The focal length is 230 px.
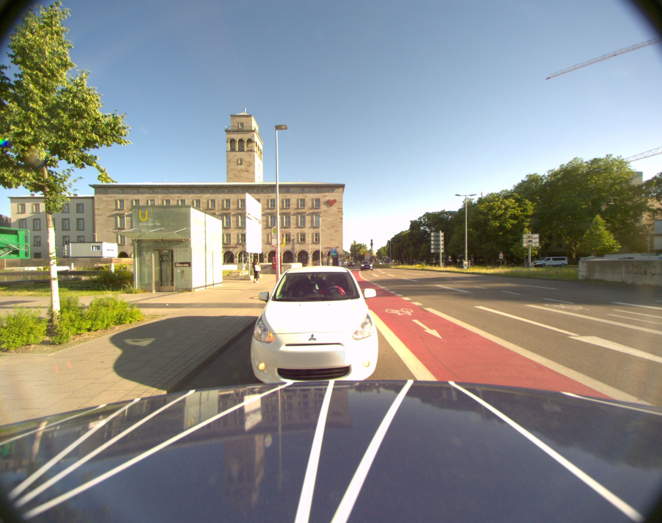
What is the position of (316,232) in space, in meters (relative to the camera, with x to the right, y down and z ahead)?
(-3.83, -7.58, 56.00)

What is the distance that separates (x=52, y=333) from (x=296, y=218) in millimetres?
52387

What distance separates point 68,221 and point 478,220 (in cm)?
10121

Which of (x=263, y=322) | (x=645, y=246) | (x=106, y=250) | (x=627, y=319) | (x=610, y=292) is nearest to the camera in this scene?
(x=263, y=322)

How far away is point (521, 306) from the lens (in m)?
7.78

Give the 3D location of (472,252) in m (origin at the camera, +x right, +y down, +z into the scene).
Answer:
(36.17, -2.86, 59.82)

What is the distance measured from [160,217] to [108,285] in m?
6.37

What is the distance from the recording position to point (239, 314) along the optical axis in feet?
23.5

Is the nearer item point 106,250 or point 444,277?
point 444,277

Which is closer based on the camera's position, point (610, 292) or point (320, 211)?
point (610, 292)

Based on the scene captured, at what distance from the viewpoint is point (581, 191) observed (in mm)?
52545

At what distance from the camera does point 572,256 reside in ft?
198

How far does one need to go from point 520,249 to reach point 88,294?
47937mm

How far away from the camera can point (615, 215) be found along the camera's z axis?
162ft

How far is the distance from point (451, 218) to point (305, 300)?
78.1 meters

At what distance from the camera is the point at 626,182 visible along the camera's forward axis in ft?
166

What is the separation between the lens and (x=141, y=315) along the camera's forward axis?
692 centimetres

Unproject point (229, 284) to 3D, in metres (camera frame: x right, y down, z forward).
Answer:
(-7.07, 1.41, 15.97)

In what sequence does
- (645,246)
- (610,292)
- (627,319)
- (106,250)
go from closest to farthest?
1. (627,319)
2. (610,292)
3. (106,250)
4. (645,246)

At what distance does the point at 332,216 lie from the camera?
184ft

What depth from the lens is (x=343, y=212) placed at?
57.4 m

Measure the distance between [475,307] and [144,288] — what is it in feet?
47.1

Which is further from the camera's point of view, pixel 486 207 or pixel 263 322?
pixel 486 207
